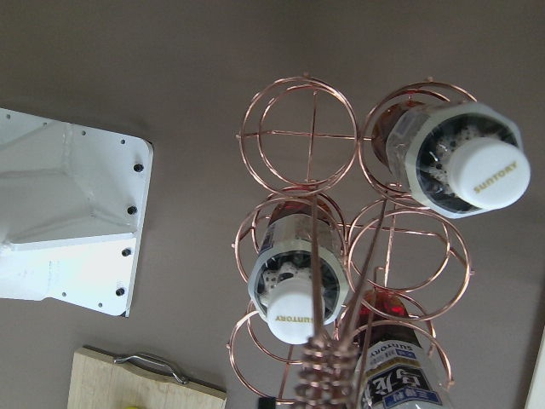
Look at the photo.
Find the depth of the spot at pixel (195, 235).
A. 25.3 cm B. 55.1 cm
B
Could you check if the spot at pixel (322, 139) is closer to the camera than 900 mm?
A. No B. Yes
B
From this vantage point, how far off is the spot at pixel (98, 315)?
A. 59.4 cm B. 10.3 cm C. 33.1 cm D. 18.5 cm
A
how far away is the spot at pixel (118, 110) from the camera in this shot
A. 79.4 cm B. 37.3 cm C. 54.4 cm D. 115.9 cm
C
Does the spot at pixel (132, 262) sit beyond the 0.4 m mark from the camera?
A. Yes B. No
A
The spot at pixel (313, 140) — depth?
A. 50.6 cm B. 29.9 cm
A
